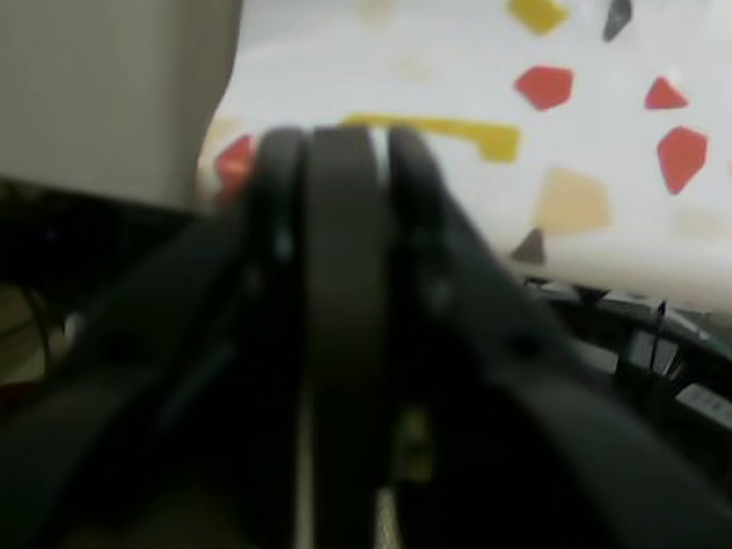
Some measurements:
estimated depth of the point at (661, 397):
37 inches
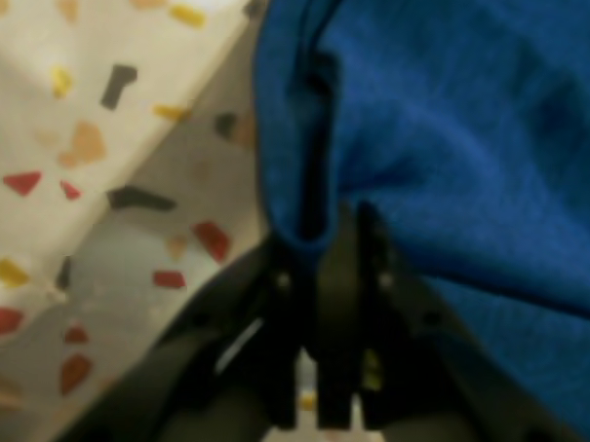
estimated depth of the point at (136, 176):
7 inches
